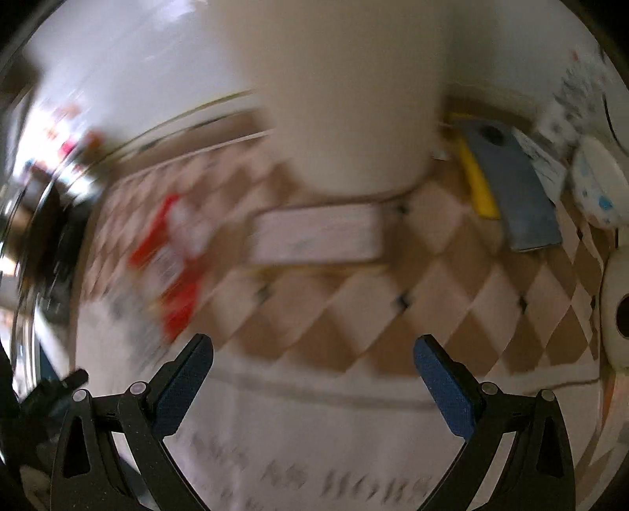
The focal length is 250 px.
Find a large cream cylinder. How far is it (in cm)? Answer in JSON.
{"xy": [354, 98], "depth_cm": 10.9}
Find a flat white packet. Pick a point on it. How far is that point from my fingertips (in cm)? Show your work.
Where the fingertips would meet: at (315, 332), depth ≈ 12.9 cm
Flat white packet: at (315, 236), depth ≈ 19.5 cm
Forward = object depth − fingertip depth = 19.5 − 12.9 = 6.6 cm
Right of the fingertips ≈ 0.0 cm
Down from the fingertips ≈ -5.9 cm
Distance = √(forward² + right² + down²) = √(6.6² + 0.0² + (-5.9)²) = 8.9 cm
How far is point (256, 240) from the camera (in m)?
0.21
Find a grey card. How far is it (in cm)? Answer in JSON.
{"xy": [515, 185], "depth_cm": 16.5}
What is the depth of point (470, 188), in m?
0.19
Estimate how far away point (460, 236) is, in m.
0.18
